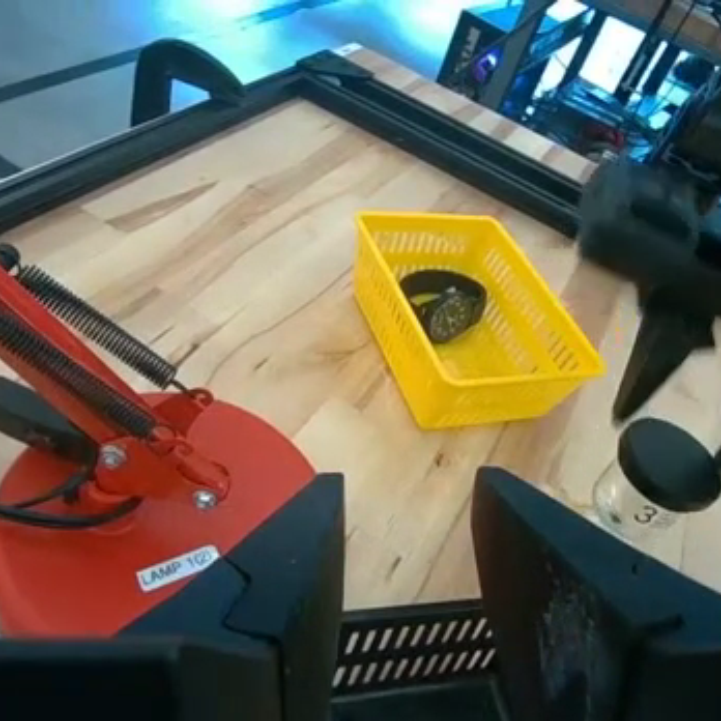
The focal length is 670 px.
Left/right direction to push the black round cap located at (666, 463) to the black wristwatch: left.
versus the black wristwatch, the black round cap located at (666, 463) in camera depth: closer
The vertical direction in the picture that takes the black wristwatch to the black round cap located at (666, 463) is down.
